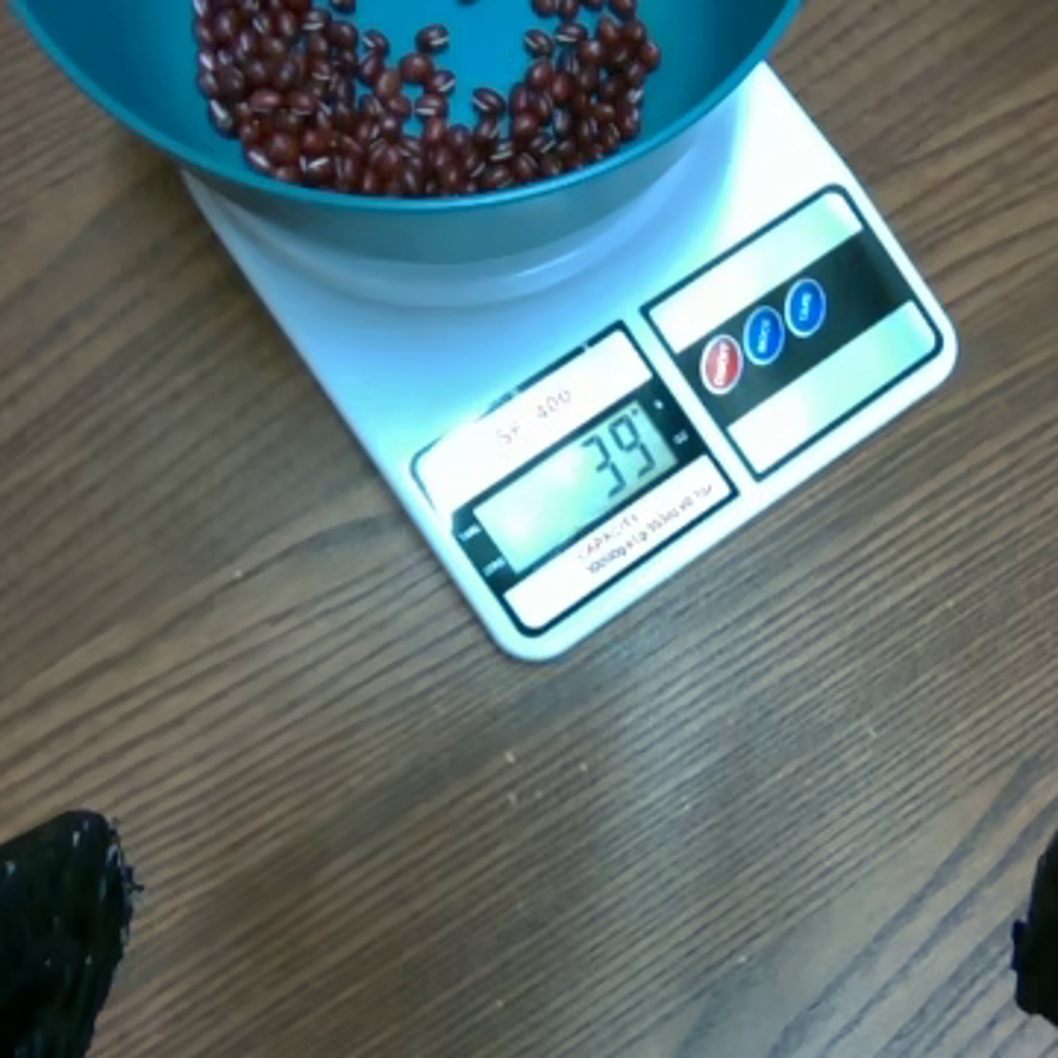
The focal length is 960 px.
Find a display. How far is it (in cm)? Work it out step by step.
Pixel: (580, 483)
Endpoints: (495, 541), (658, 430)
Apparent size = √((658 − 495)² + (541 − 430)²) = 197 px
Physical size ≈ 5.1 cm
Distance = focal length × physical size / apparent size = 960 × 5.1 / 197 = 24.9 cm
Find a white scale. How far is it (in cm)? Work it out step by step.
Pixel: (595, 392)
Endpoints: (355, 430), (810, 122)
Apparent size = √((810 − 355)² + (430 − 122)²) = 549 px
Physical size ≈ 15.0 cm
Distance = focal length × physical size / apparent size = 960 × 15.0 / 549 = 26.2 cm
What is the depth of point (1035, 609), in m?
0.268
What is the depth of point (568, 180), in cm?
16.9
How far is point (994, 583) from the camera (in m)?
0.268
